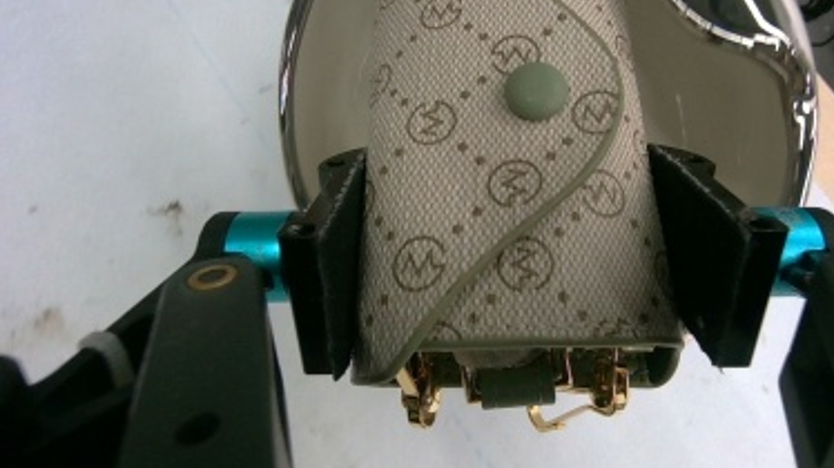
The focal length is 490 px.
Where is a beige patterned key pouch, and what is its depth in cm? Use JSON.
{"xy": [514, 252], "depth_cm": 8.8}
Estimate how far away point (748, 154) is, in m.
0.108
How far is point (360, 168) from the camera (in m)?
0.099
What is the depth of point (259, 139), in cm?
18.7
